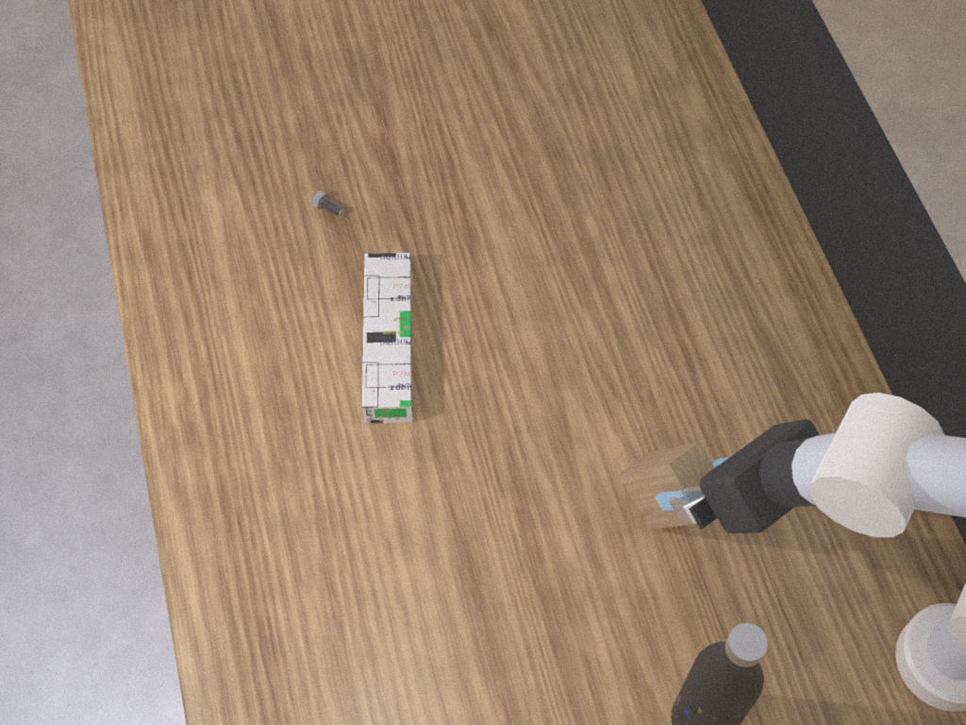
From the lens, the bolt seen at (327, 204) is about 1.5 m away.
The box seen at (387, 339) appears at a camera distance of 1.4 m.
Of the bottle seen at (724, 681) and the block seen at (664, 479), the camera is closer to the bottle.
